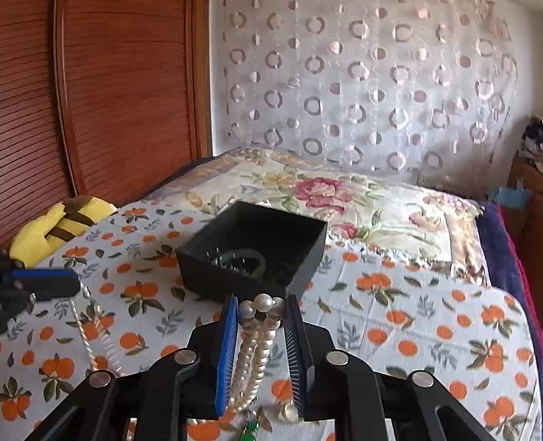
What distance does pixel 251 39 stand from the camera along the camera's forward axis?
6.249 ft

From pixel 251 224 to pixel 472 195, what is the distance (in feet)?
6.86

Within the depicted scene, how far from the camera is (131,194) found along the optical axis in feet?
3.54

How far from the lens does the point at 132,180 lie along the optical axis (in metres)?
1.07

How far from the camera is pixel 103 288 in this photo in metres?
0.30

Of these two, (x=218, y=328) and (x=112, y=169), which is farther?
(x=112, y=169)

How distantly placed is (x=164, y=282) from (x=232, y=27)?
229.9 cm

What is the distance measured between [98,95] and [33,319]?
0.87m

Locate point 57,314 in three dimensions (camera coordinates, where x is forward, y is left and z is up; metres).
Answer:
(0.252, 0.257, -0.110)

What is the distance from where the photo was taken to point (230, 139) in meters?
2.39

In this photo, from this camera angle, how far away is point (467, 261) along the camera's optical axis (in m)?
0.78

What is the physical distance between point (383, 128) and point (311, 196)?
3.689 ft

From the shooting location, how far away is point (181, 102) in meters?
1.24

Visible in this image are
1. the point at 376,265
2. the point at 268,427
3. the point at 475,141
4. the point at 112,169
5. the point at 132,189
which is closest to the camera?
the point at 268,427

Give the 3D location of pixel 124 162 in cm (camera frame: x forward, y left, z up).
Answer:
(101.1, 58.8, 24.0)

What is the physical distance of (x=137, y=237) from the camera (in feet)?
1.31

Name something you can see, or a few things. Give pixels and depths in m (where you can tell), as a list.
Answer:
- doubled pearl necklace (253, 356)
- pale bangle (243, 255)
- bedspread (422, 338): 0.243 m

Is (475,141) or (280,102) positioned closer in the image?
(475,141)
